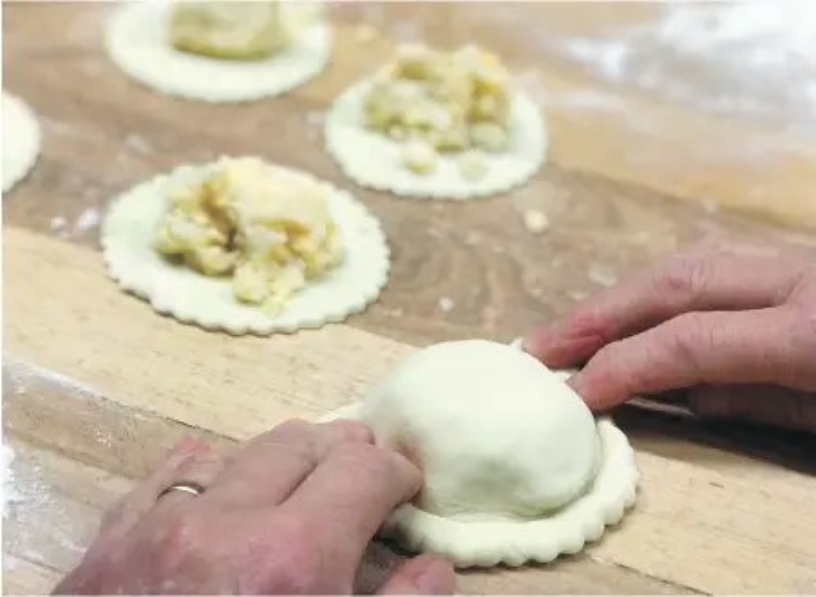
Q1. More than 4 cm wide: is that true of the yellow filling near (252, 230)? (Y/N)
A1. Y.

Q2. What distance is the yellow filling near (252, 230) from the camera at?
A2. ~22.9 in.

